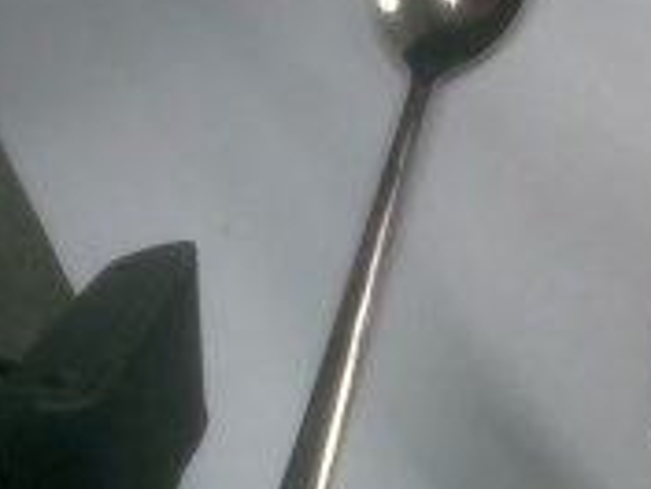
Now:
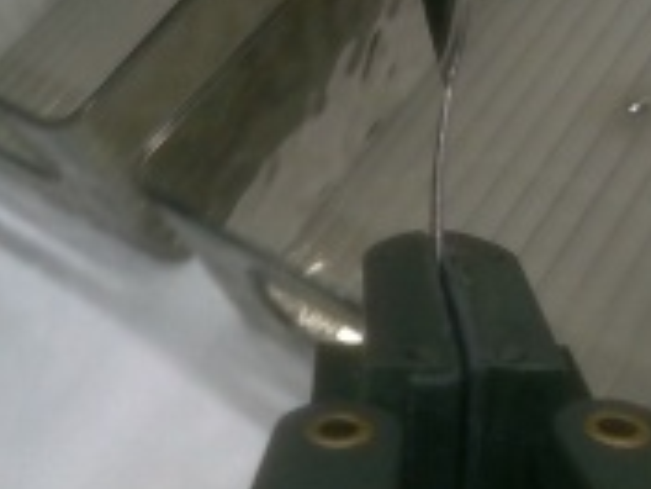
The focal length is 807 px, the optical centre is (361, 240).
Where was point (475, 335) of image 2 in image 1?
on the gripper
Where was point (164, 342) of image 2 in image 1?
out of view
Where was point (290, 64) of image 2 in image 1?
out of view
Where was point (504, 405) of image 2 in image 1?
on the gripper
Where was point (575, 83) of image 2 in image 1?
out of view
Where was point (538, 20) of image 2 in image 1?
out of view
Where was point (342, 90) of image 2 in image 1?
out of view
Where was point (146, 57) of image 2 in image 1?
out of view
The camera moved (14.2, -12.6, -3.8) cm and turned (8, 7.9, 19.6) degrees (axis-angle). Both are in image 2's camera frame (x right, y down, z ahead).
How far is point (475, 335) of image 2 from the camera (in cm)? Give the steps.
In image 1: it moves with the camera, so can't triangulate
Estimated depth: about 8.3 cm
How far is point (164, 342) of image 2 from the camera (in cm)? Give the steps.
In image 1: out of view, so can't triangulate
Estimated depth: about 25.9 cm
